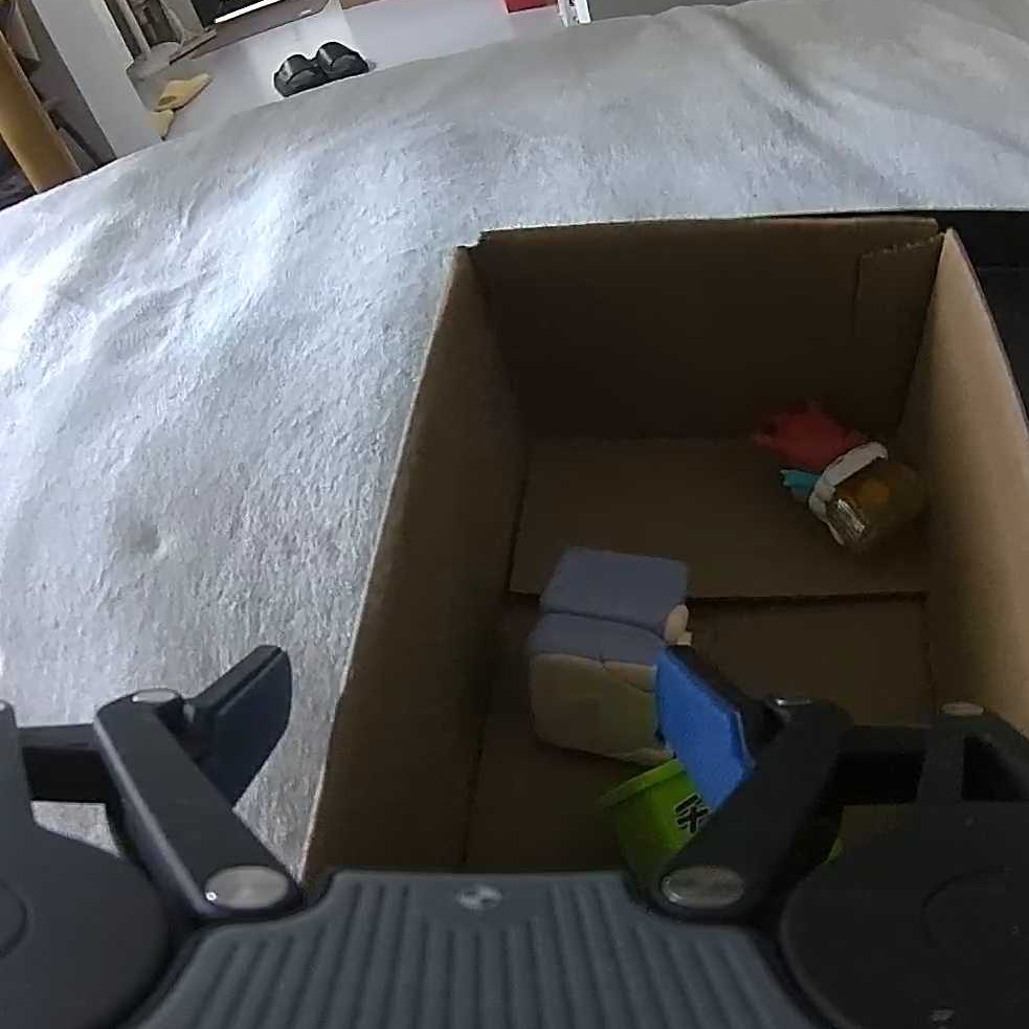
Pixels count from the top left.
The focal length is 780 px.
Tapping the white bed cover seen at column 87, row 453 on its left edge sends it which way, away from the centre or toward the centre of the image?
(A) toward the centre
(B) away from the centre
A

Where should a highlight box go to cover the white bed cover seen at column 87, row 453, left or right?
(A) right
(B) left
B

